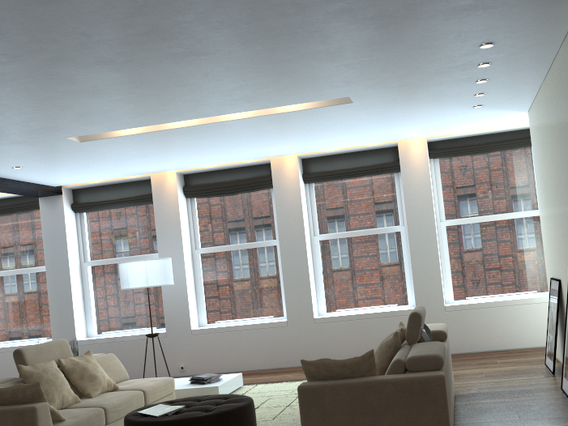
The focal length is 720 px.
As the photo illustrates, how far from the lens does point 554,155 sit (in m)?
6.87

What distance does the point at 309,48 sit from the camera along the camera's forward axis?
17.7 ft

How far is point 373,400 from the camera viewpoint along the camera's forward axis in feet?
15.5

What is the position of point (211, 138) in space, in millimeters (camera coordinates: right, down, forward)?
(-835, -861, 8407)

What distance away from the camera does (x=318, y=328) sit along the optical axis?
10107 mm

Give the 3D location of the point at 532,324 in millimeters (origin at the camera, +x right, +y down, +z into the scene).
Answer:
(3344, 1496, 9422)

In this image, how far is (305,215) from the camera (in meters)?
10.4

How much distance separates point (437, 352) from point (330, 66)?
2.48 metres

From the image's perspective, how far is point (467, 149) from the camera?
997 centimetres

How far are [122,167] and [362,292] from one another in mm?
3768

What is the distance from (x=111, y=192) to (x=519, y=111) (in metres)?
6.19

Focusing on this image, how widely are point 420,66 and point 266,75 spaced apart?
4.30ft

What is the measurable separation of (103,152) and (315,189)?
326 centimetres

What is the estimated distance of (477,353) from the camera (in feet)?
31.2

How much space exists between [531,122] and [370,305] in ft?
11.5

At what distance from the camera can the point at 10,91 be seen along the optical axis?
19.0 ft

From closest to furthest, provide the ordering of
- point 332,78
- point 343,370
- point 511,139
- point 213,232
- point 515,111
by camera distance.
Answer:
point 343,370, point 332,78, point 515,111, point 511,139, point 213,232

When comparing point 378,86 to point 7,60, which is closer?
point 7,60

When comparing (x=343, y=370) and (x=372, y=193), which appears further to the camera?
(x=372, y=193)

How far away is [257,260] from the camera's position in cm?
1073

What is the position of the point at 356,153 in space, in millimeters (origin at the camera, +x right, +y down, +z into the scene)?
(1047, -861, 10412)

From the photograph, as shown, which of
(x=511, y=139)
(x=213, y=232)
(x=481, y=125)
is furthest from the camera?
(x=213, y=232)

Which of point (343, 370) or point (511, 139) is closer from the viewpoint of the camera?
point (343, 370)
